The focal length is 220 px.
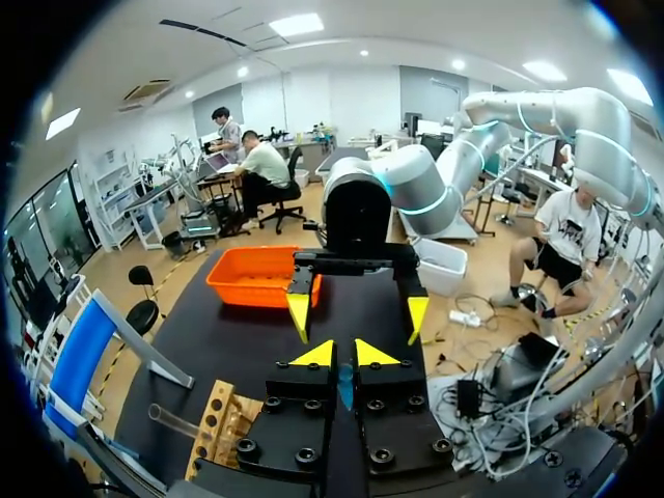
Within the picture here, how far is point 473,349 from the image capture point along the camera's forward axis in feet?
3.714

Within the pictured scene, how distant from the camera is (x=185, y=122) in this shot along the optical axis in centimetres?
392.1

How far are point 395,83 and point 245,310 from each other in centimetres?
536.1

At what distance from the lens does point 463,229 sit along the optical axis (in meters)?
2.101

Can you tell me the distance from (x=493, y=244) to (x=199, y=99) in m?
7.082

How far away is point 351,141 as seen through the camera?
128.17 inches

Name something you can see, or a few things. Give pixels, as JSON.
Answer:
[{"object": "tube", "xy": [343, 385]}]

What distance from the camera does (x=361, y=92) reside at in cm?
386.6

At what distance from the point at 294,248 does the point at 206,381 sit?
40.3 cm

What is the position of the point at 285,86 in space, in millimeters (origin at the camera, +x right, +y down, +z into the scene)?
(-1320, -4002, 3801)

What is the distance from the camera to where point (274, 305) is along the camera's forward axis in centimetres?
51.9

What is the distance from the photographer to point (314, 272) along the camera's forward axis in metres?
0.226

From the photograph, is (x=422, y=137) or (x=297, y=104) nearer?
(x=422, y=137)

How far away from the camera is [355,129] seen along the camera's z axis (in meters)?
4.389

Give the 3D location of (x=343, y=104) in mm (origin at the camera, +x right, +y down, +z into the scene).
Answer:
(21, -3478, 4041)

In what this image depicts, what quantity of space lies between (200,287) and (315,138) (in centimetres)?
368.2

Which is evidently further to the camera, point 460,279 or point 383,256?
point 460,279

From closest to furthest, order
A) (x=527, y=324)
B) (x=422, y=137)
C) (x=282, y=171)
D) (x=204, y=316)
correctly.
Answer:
(x=204, y=316) < (x=527, y=324) < (x=282, y=171) < (x=422, y=137)
